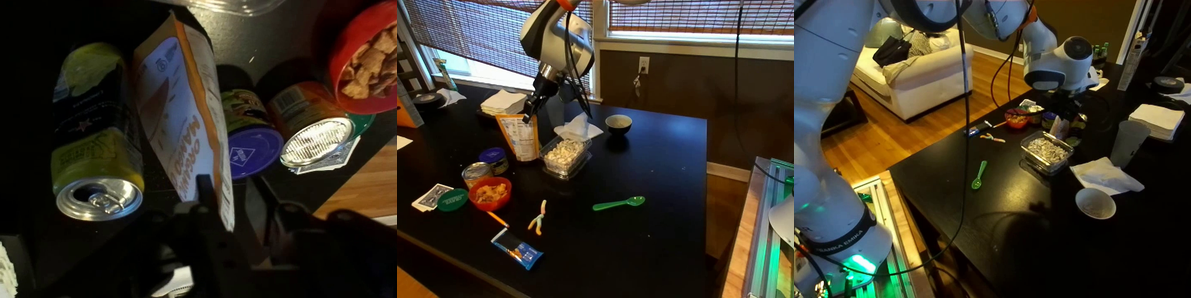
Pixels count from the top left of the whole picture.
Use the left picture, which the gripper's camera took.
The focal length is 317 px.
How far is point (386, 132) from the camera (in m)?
0.472
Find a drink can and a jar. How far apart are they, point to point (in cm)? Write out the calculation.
Drink can: at (96, 138), depth: about 20.2 cm
Jar: at (249, 123), depth: about 30.8 cm
Difference across the image: about 12.5 cm
Depth difference = 30.8 - 20.2 = 10.6 cm
Straight-line distance = sqrt(difference across the image^2 + depth difference^2) = sqrt(12.5^2 + 10.6^2) = 16.4 cm
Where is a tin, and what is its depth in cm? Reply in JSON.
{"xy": [301, 117], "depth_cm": 33.3}
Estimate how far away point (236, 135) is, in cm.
30.6
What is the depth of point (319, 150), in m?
0.367
